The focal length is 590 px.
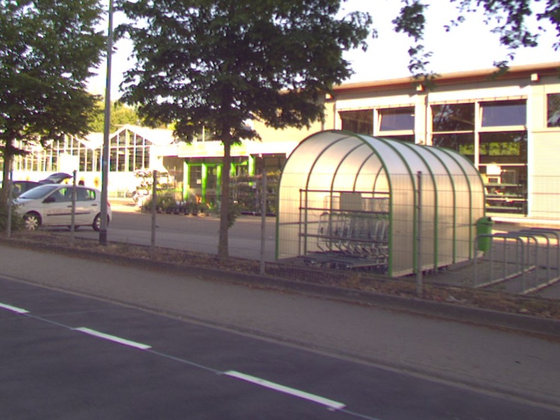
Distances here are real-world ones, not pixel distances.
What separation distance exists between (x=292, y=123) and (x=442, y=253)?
370 cm

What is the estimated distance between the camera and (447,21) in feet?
26.5

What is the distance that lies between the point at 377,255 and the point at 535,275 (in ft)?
10.9

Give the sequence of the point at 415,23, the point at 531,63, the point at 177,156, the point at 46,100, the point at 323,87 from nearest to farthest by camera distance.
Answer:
the point at 415,23, the point at 323,87, the point at 46,100, the point at 531,63, the point at 177,156

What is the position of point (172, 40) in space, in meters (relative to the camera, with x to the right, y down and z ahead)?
(-1.75, -2.69, 9.40)

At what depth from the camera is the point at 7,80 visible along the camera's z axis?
13273 millimetres

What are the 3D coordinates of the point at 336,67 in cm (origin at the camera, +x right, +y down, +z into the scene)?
(96, -237, 1014)

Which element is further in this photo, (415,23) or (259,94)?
(259,94)

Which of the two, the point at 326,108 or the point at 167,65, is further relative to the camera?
the point at 326,108

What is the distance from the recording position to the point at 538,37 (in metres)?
9.13

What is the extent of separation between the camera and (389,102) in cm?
3023

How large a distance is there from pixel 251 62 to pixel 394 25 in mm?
3938

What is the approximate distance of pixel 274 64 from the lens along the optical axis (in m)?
10.2

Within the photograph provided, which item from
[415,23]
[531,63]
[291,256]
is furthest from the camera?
[531,63]

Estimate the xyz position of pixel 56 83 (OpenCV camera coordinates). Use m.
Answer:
(-5.29, -2.91, 13.41)

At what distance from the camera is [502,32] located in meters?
7.48

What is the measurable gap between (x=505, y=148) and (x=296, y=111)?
38.4 m

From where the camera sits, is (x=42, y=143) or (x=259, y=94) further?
(x=42, y=143)

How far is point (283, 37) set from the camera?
9.57 metres

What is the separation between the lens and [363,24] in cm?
1054

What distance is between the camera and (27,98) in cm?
1505

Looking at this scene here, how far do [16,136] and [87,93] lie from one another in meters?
2.51

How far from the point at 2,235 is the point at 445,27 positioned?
1150 cm
